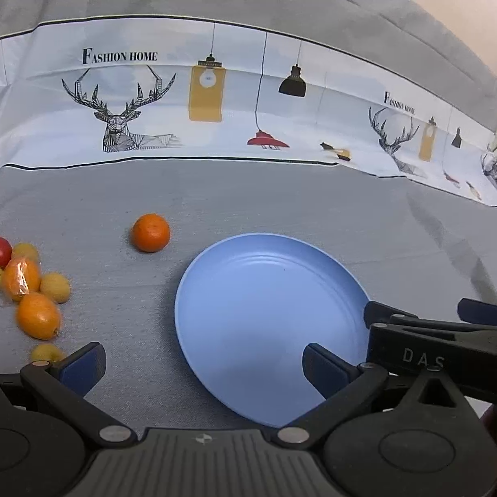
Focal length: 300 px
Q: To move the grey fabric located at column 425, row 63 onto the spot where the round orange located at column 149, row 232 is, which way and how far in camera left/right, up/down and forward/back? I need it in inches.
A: left by 24 inches, down by 19 inches and back by 7 inches
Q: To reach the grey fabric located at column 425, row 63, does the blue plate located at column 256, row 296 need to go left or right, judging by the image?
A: right
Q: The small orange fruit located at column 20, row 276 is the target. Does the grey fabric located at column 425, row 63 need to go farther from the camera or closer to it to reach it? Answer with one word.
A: closer
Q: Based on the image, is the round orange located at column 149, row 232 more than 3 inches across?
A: no
